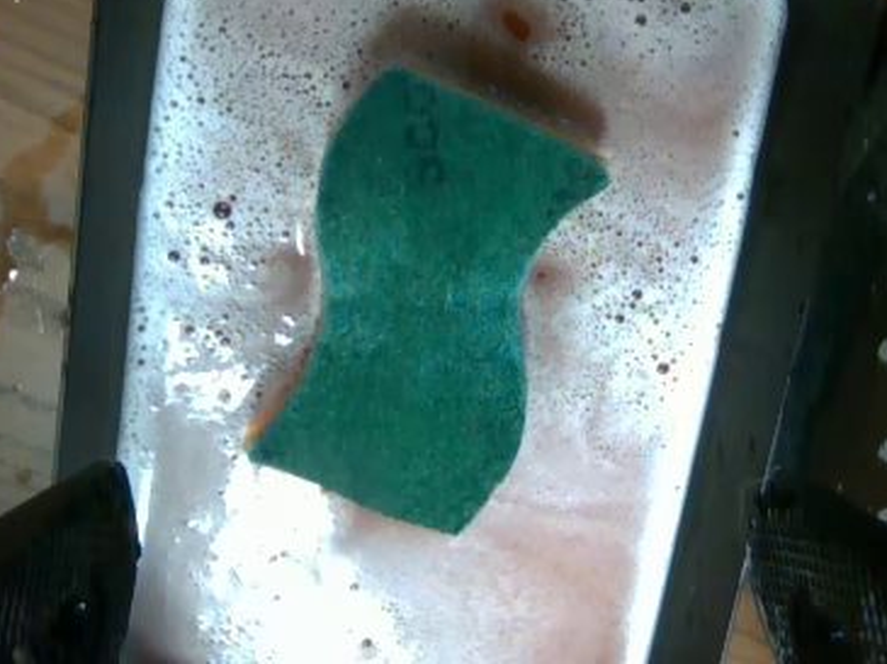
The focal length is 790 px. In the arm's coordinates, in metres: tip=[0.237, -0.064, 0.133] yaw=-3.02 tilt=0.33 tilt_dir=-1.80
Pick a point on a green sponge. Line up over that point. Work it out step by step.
Green sponge: at (428, 297)
Going straight down, the gripper lands at: (391, 288)
Error right in the image ≈ 0.010 m
Error up in the image ≈ -0.003 m
Image right, in the arm's axes = (cos(yaw), sin(yaw)) = (cos(-3.02), sin(-3.02)) = (-0.993, -0.121)
Image up, in the arm's axes = (-sin(yaw), cos(yaw)) = (0.121, -0.993)
Move = error right * image right + error up * image up = 0.010 * (-0.993, -0.121) + (-0.003) * (0.121, -0.993) = (-0.010, 0.002) m
Goal = tip + move = (0.237, -0.064) + (-0.010, 0.002) = (0.227, -0.062) m
Length of the move = sqrt((-0.010)^2 + 0.002^2) = 0.010 m
Lined up before moving (within 0.02 m)? 0.010 < 0.02, so yes
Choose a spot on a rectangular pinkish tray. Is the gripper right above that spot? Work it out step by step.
Rectangular pinkish tray: at (120, 154)
Going straight down, the gripper lands at: (391, 288)
Error right in the image ≈ -0.072 m
Error up in the image ≈ 0.034 m
Image right, in the arm's axes = (cos(yaw), sin(yaw)) = (cos(-3.02), sin(-3.02)) = (-0.993, -0.121)
Image up, in the arm's axes = (-sin(yaw), cos(yaw)) = (0.121, -0.993)
Move = error right * image right + error up * image up = -0.072 * (-0.993, -0.121) + 0.034 * (0.121, -0.993) = (0.076, -0.025) m
Goal = tip + move = (0.237, -0.064) + (0.076, -0.025) = (0.313, -0.089) m
Length of the move = sqrt(0.076^2 + (-0.025)^2) = 0.080 m
Lined up (within 0.02 m)? 0.080 >= 0.02, so no
